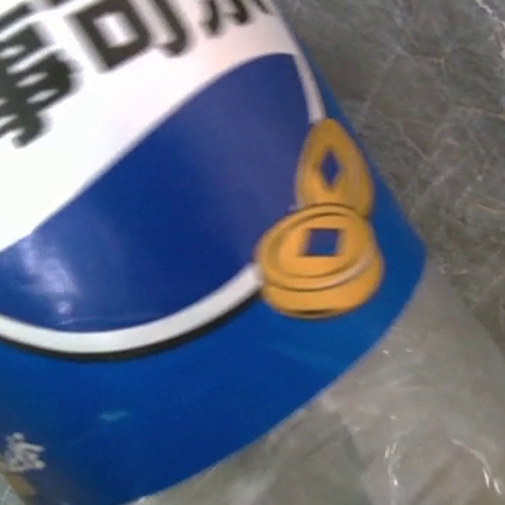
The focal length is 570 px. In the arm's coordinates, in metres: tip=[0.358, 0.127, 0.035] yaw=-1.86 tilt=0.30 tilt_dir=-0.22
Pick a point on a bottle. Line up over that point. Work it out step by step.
Bottle: at (79, 155)
Going straight down, the gripper lands at: (272, 369)
Offset right in the picture ≈ -0.017 m
Offset up in the picture ≈ 0.046 m
Picture right, in the arm's axes = (cos(yaw), sin(yaw)) = (cos(-1.86), sin(-1.86)) = (-0.285, -0.958)
Picture up, in the arm's axes = (-sin(yaw), cos(yaw)) = (0.958, -0.285)
Move = offset right × picture right + offset up × picture up = -0.017 × (-0.285, -0.958) + 0.046 × (0.958, -0.285) = (0.049, 0.003) m
Goal = tip + move = (0.358, 0.127) + (0.049, 0.003) = (0.407, 0.130) m
Distance to move = √(0.049² + 0.003²) = 0.049 m
Lined up before moving (within 0.02 m)? 0.049 ≥ 0.02, so no
